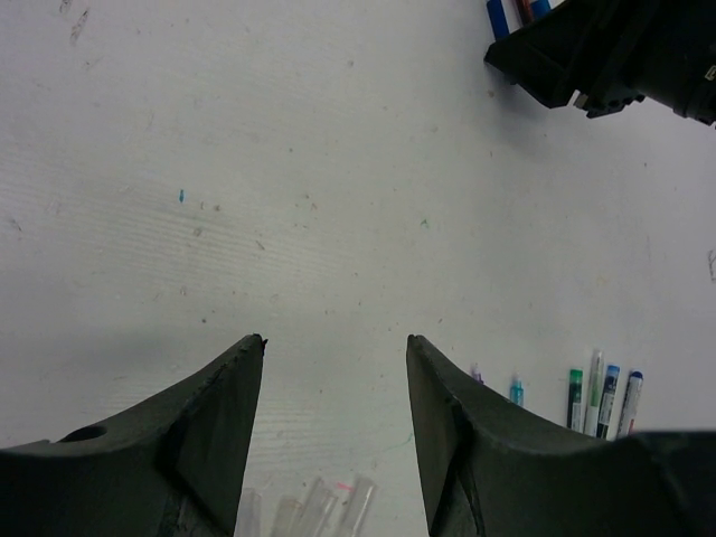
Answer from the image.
[request] What is the direct line distance between the surface at (144, 290) and the surface at (69, 144)?
[reply] About 7.2 cm.
[request] At what distance from the camera does the surface at (41, 147) appear?
[reply] About 18.7 cm.
[request] Would the surface at (190, 413) be more than 10 cm from the camera in this shot? True or false?
[reply] False.
[request] Which of the surface at (69, 144) and the surface at (638, 198) is the camera farther from?
[reply] The surface at (638, 198).
